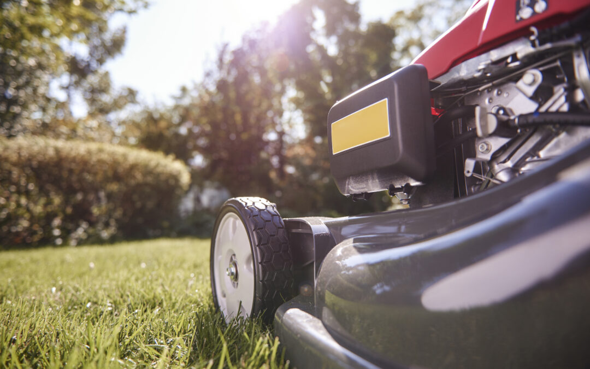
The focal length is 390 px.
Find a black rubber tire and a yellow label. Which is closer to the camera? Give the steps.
Black rubber tire: pixel (263, 252), depth ≈ 57.2 cm
Yellow label: pixel (361, 127), depth ≈ 50.5 cm
Compare the depths: 50.5 < 57.2
Closer: yellow label
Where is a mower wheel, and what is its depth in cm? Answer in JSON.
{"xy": [249, 259], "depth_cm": 63.7}
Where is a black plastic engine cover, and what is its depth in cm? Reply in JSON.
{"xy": [383, 134], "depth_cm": 47.0}
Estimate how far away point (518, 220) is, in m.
0.341
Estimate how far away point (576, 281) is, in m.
0.307
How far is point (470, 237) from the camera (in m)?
0.366
